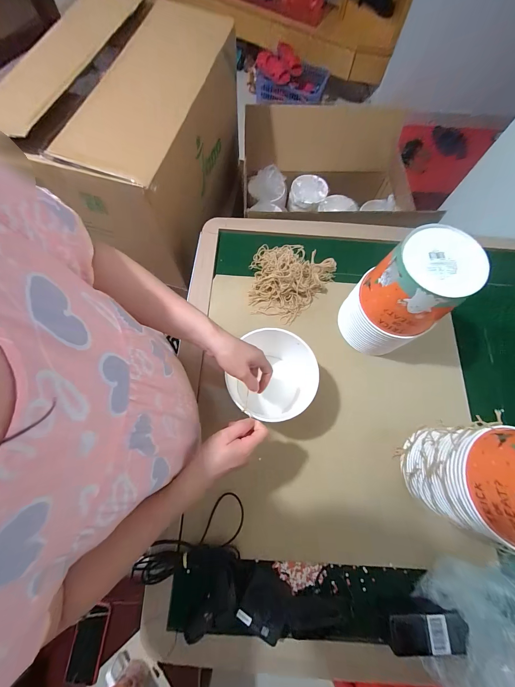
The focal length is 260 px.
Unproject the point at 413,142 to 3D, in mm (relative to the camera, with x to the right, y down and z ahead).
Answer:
(1157, -1490, 1962)

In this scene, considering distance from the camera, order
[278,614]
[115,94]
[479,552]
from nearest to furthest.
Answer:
[278,614]
[479,552]
[115,94]

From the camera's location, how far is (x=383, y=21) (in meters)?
1.543

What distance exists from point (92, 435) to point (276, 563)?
463 millimetres

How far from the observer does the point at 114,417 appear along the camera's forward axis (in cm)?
25.5

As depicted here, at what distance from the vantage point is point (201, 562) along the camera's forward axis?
47.9 cm

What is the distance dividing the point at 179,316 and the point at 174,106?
2.039ft

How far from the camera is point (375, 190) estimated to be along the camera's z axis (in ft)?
4.118

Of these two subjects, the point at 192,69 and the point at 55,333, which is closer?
the point at 55,333

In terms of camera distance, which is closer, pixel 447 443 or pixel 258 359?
pixel 258 359

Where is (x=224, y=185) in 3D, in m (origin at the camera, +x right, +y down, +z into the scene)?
(-0.126, -0.610, 1.019)

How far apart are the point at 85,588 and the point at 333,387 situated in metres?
0.494

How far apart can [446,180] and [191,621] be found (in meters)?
2.579

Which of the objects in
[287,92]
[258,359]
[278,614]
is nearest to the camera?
[258,359]

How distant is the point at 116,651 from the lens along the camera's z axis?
0.702 meters

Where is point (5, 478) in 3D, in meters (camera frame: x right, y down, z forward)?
(-0.166, 0.089, 0.174)

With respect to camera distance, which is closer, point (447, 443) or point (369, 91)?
point (447, 443)

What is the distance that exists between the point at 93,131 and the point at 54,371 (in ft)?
2.339

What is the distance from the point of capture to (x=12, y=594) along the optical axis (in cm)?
18.4

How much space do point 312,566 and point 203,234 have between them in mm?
790

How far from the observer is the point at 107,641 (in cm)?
71.5

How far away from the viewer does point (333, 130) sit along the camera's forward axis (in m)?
1.186

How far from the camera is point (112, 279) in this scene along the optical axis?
1.127 ft
